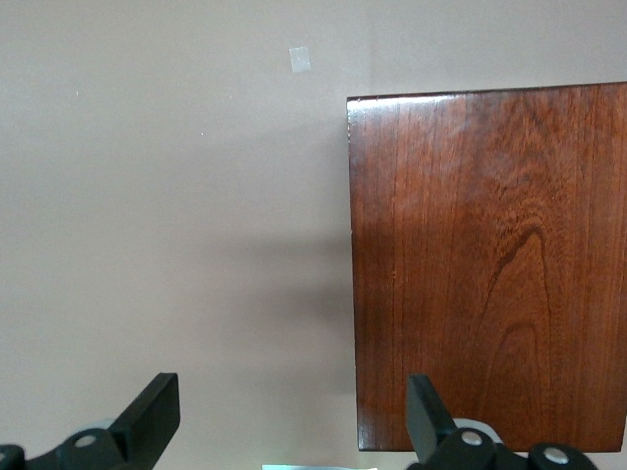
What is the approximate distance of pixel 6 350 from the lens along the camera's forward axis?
2.084 feet

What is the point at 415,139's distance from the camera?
1.044 feet

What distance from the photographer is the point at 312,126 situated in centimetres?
52.6

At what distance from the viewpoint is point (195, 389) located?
62.6cm

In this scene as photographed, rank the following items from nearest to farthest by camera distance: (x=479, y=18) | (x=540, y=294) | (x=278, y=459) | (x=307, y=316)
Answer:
(x=540, y=294) < (x=479, y=18) < (x=307, y=316) < (x=278, y=459)

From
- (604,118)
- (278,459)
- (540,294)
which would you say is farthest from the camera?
(278,459)

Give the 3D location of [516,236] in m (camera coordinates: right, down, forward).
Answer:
(0.175, 0.001, 0.330)

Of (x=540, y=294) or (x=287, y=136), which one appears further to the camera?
(x=287, y=136)

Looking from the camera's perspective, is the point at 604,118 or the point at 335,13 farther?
the point at 335,13

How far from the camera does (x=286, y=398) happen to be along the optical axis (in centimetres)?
61.7

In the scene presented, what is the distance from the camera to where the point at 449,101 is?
1.018 feet

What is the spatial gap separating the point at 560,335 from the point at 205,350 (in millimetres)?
483

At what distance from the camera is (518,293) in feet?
1.12

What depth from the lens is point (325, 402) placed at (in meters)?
0.61

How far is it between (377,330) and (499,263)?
12.3cm

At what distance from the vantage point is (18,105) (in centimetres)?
54.7

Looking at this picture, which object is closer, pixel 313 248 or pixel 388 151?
pixel 388 151

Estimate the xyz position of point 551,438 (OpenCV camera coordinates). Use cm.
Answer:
(23.2, 19.9, 36.9)

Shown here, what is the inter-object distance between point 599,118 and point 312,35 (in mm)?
343

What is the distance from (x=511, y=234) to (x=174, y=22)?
48.2 cm

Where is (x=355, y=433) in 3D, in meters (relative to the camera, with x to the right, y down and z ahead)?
(0.068, 0.322, 0.620)

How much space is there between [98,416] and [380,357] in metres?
0.55

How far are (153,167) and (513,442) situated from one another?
1.804 feet
